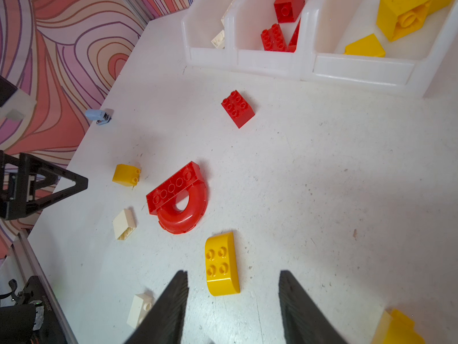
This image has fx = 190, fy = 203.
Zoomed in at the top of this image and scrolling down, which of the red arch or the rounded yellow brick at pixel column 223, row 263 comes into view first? the red arch
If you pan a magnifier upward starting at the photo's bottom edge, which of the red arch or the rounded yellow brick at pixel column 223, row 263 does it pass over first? the rounded yellow brick
